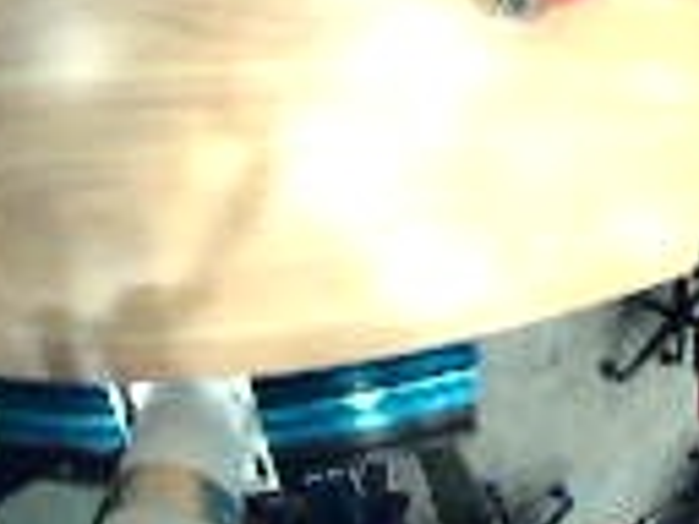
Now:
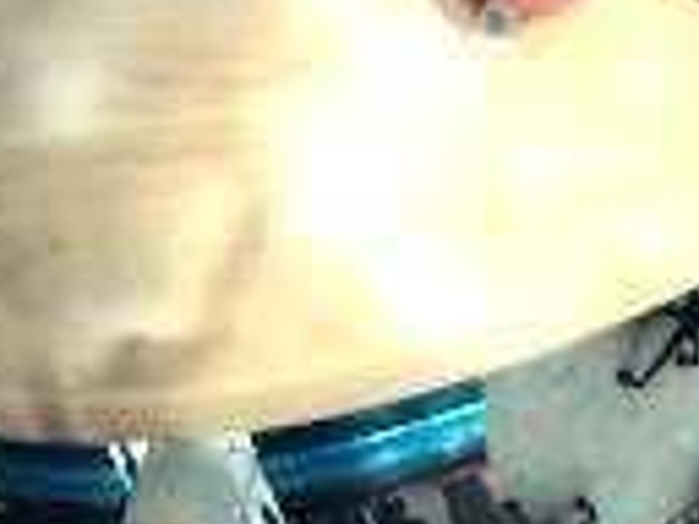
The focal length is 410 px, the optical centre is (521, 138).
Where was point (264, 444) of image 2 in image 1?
[262, 396]
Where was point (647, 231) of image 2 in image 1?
[641, 217]
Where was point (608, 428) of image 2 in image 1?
[589, 419]
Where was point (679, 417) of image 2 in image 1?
[659, 414]
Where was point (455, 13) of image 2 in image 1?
out of view
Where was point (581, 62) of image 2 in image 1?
[591, 50]
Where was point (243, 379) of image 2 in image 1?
[248, 324]
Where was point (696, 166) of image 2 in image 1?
[692, 159]
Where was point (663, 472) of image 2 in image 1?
[639, 466]
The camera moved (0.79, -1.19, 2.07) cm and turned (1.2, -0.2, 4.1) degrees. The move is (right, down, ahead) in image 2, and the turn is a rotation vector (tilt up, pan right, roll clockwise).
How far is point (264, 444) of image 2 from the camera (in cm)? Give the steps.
Same point in image 1: (262, 396)
Lens distortion: too large to triangulate
Depth by eye ≈ 26.2 cm
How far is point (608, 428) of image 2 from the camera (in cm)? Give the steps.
Same point in image 1: (589, 419)
Lens distortion: too large to triangulate
Depth by eye ≈ 134.2 cm
